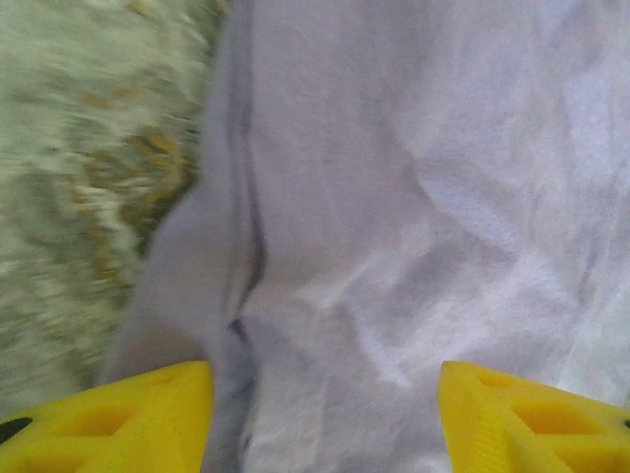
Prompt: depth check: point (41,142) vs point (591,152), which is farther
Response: point (591,152)

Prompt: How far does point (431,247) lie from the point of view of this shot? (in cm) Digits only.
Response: 12

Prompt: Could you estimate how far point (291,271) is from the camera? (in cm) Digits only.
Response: 10

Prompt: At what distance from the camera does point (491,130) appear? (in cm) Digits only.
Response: 13

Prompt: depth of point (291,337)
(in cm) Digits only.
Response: 11

